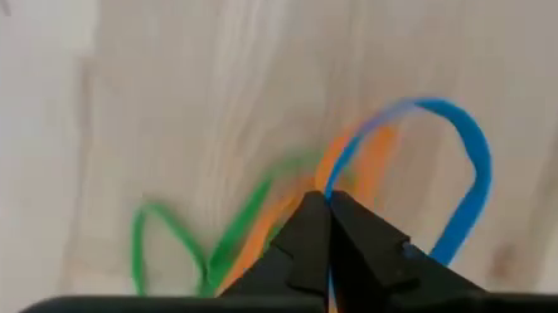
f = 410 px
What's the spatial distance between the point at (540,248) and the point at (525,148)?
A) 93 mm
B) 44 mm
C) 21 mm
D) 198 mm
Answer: B
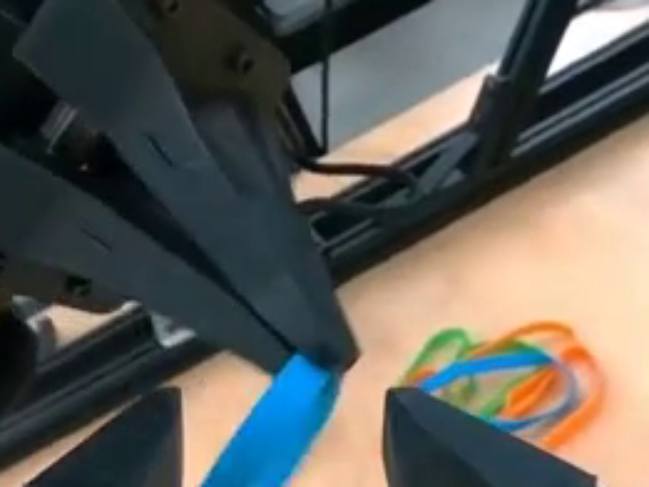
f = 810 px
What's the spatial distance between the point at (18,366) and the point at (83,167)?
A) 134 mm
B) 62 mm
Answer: B
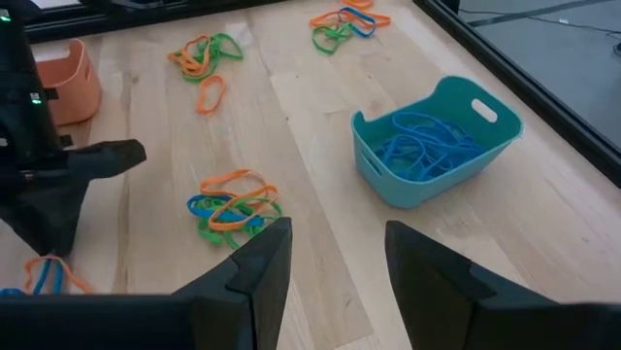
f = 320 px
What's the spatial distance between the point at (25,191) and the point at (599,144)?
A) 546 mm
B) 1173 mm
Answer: A
